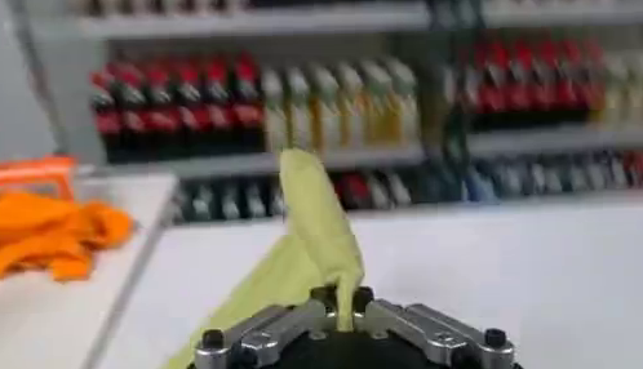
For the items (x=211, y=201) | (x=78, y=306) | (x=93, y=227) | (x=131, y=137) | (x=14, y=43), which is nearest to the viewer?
(x=78, y=306)

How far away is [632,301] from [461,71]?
671 millimetres

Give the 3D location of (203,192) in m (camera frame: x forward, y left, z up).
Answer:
(1.267, 0.354, -0.025)

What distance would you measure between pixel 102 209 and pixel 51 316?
0.759ft

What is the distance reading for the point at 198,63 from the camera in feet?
3.781

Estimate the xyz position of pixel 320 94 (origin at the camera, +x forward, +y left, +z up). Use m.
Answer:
(1.146, 0.003, 0.240)

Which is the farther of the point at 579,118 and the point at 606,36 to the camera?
the point at 606,36

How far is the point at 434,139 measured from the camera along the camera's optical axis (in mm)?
1154

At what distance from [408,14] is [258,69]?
45.6cm

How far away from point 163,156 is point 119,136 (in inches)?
4.67

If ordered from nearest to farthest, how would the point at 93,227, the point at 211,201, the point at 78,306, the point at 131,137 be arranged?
the point at 78,306
the point at 93,227
the point at 131,137
the point at 211,201

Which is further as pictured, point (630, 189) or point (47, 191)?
point (630, 189)

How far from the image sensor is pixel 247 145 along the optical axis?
3.798 ft

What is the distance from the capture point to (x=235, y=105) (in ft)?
3.624

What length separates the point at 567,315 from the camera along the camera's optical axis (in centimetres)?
48.1

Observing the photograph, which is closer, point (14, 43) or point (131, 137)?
point (131, 137)

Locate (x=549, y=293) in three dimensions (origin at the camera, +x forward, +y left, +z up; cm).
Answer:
(51.7, -27.6, -13.2)

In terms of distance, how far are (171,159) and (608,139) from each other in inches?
49.46

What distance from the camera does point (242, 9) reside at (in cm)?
105.1

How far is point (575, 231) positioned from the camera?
2.125 ft

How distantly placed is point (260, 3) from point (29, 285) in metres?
0.810

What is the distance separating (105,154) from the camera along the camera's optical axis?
1111 millimetres

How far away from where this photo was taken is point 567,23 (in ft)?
4.820
